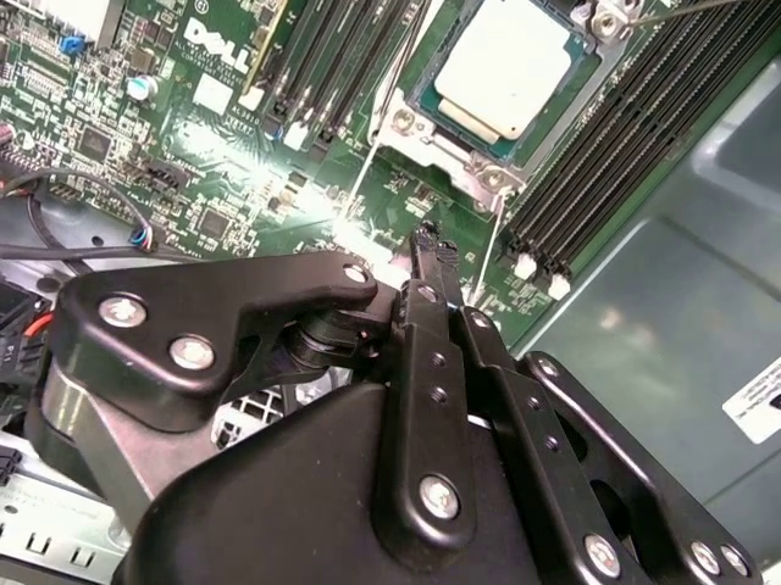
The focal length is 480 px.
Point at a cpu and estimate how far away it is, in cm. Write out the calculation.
Position in the image: (513, 67)
Edge pixels: (458, 39), (548, 100)
Apparent size = sqrt((548 - 458)^2 + (100 - 39)^2) = 109 px
Actual size ≈ 4.3 cm
Distance = focal length * actual size / apparent size = 480 * 4.3 / 109 = 18.9 cm
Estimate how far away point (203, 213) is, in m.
0.223
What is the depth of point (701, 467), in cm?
14.3
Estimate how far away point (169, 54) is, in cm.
19.0
